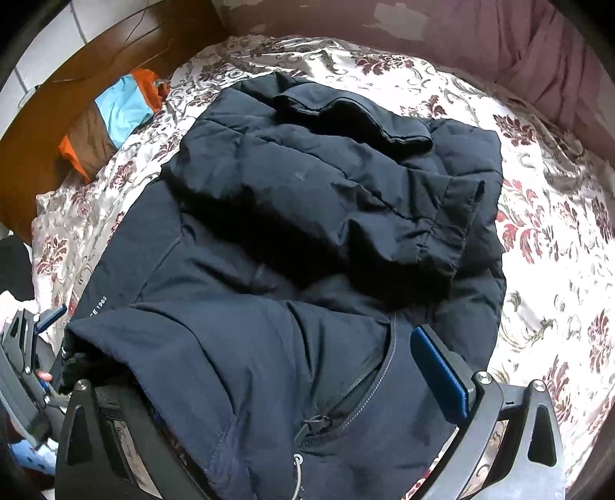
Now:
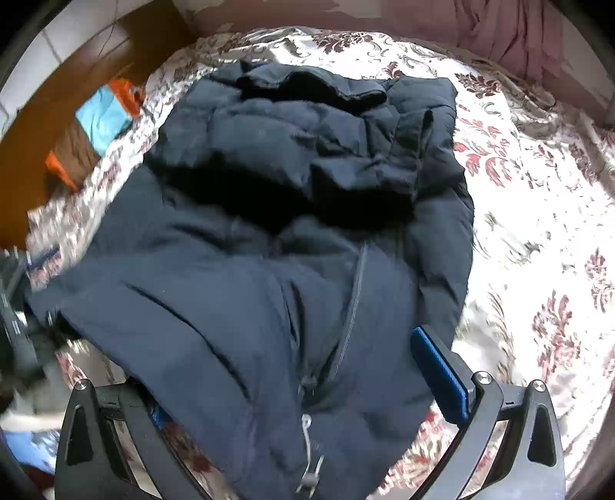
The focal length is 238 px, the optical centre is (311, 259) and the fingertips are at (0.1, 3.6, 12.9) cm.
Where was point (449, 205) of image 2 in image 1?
[483, 286]
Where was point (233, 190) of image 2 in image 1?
[260, 232]
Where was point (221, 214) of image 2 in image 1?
[244, 257]
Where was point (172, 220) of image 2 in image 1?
[190, 255]
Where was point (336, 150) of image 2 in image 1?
[377, 205]
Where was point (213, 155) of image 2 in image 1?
[242, 191]
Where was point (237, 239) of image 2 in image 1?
[260, 288]
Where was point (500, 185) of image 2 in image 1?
[531, 261]
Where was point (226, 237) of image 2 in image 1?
[249, 284]
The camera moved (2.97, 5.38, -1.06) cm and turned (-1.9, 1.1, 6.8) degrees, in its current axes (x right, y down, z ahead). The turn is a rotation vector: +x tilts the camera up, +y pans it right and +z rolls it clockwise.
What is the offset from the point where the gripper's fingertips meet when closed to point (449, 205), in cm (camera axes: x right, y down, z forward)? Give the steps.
Same point in image 1: (483, 286)
Lens distortion: too large to triangulate
Depth by eye ≈ 18.7 cm
Right of the camera ≈ 12.7 cm
Down from the camera ≈ -4.9 cm
From the fingertips = (right, down, depth) - fingertips = (12.7, -4.9, 18.7) - (0.1, 3.6, 12.9) = (12.6, -8.5, 5.8) cm
Would closing now pinch that exact spot? no
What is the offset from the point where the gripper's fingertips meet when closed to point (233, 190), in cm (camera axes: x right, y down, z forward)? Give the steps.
Same point in image 1: (260, 232)
Lens distortion: too large to triangulate
Depth by eye ≈ 28.0 cm
Right of the camera ≈ -9.8 cm
Down from the camera ≈ -8.7 cm
From the fingertips = (right, down, depth) - fingertips = (-9.8, -8.7, 28.0) - (0.1, 3.6, 12.9) = (-9.9, -12.3, 15.1) cm
Would closing now pinch that exact spot? no
